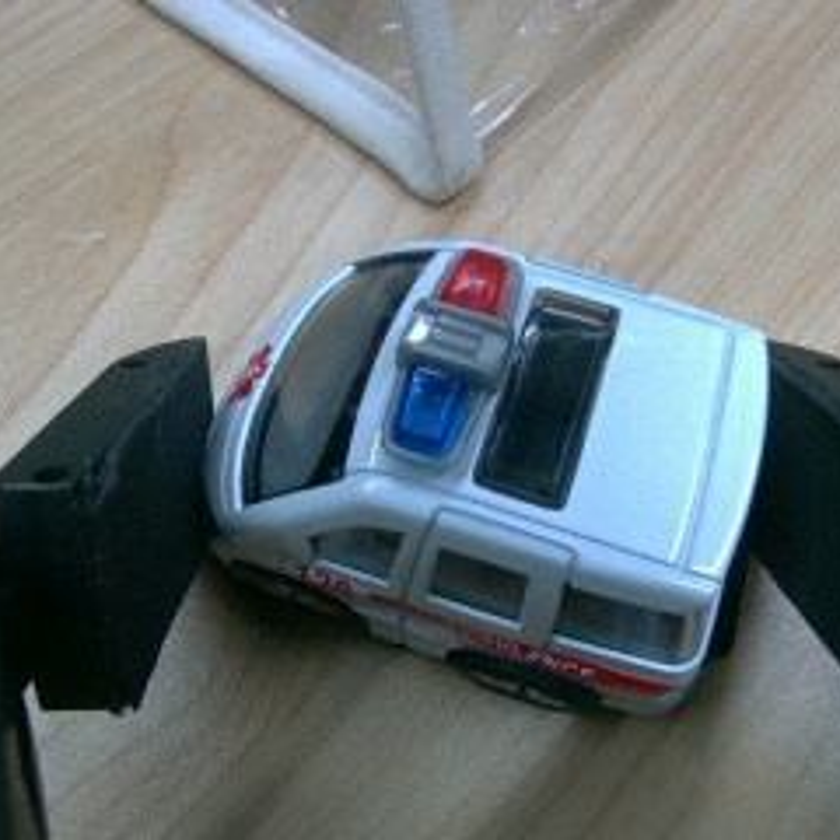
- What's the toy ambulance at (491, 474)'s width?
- 58 millimetres
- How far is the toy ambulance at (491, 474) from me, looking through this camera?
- 77 millimetres
